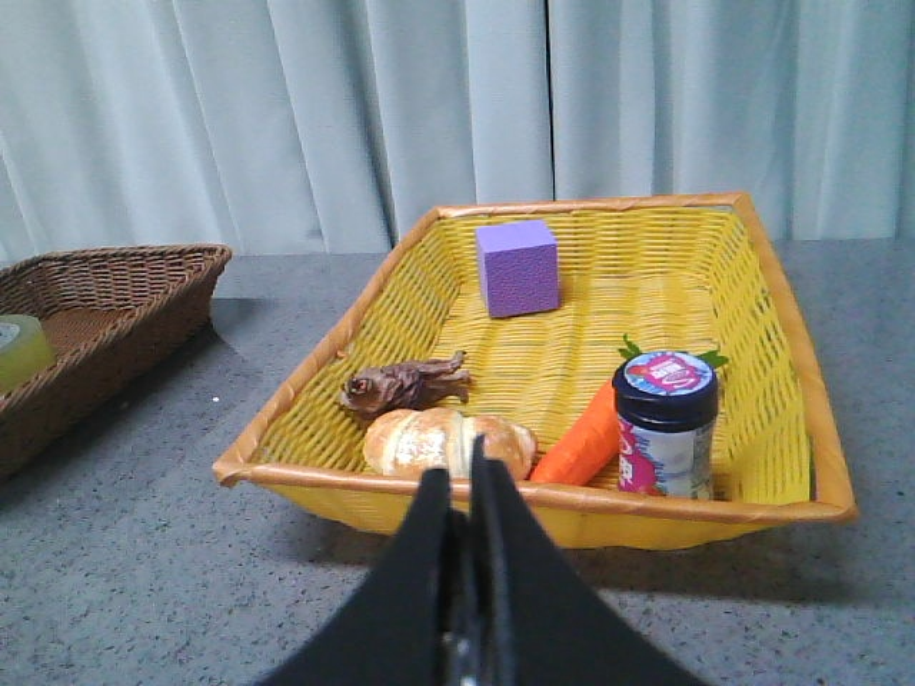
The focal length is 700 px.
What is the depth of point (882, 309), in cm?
56.6
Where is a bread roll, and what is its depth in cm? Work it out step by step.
Position in the image: (408, 442)
Edge pixels: (365, 442), (535, 444)
Size in the image = sqrt((535 - 365)^2 + (444 - 442)^2) = 170 px
True size: about 9.4 cm
Distance from the camera = focal length * true size / size in the image = 700 * 9.4 / 170 = 38.7 cm
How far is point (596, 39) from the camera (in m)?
0.682
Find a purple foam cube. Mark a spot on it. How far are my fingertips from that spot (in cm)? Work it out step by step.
Where the fingertips would meet: at (471, 519), depth: about 11.7 cm
Purple foam cube: at (516, 253), depth: about 56.1 cm
Ahead = object depth - fingertip depth = 56.1 - 11.7 = 44.4 cm
Right of the fingertips: about 4.8 cm
Down from the fingertips: about -9.0 cm
Total distance = sqrt(ahead^2 + right^2 + down^2) = sqrt(44.4^2 + 4.8^2 + (-9.0)^2) = 45.6 cm
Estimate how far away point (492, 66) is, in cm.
70.9
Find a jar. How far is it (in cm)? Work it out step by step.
Position in the image: (665, 389)
Edge pixels: (620, 421), (713, 426)
Size in the image = sqrt((713 - 620)^2 + (426 - 421)^2) = 93 px
True size: about 4.2 cm
Distance from the camera = focal length * true size / size in the image = 700 * 4.2 / 93 = 31.6 cm
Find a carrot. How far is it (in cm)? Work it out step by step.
Position in the image: (589, 443)
Edge pixels: (570, 428), (608, 460)
Size in the image = sqrt((608 - 570)^2 + (460 - 428)^2) = 50 px
True size: about 2.7 cm
Distance from the camera = focal length * true size / size in the image = 700 * 2.7 / 50 = 37.8 cm
